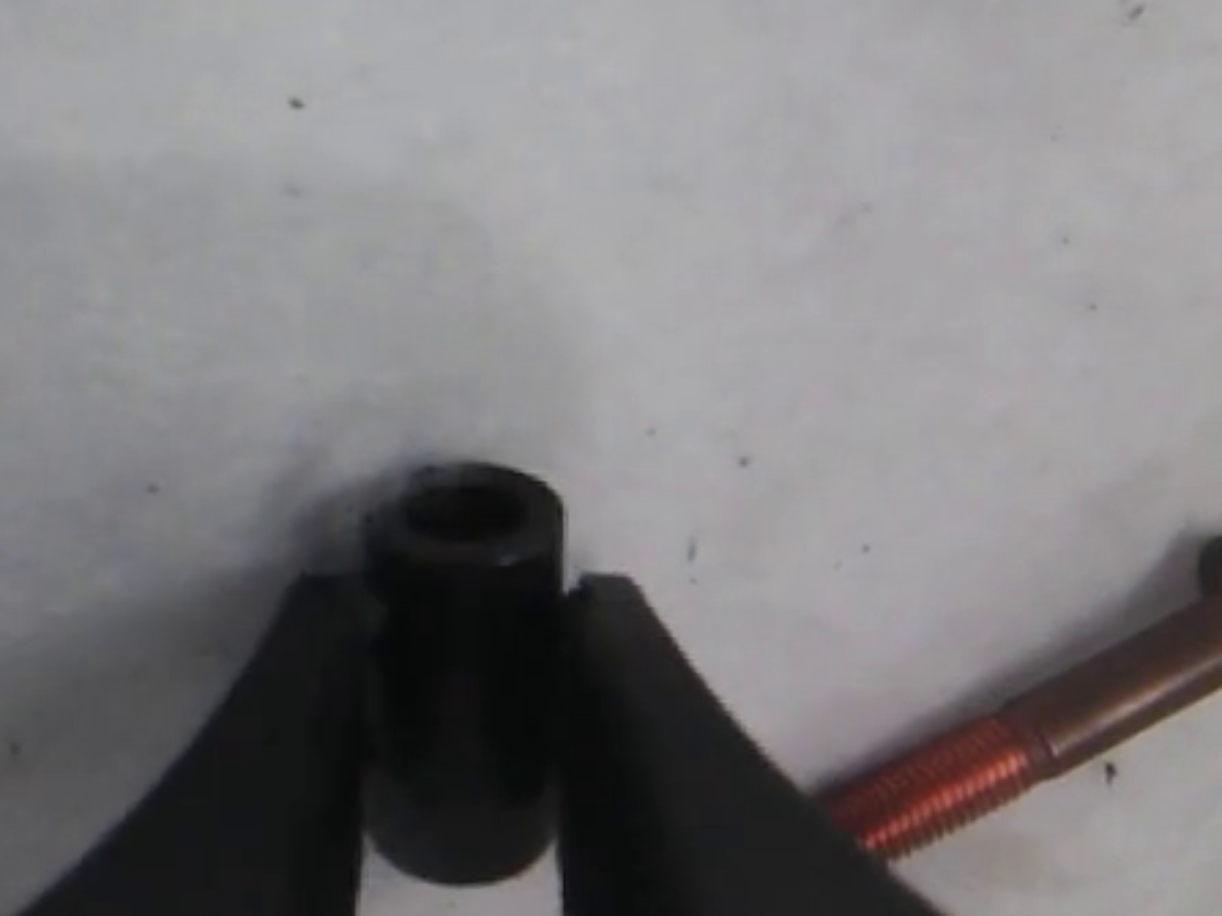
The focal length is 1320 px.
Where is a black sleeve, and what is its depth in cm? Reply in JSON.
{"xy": [463, 706], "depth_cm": 10.6}
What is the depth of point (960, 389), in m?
0.143
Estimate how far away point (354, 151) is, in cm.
10.9
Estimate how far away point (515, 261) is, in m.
0.118
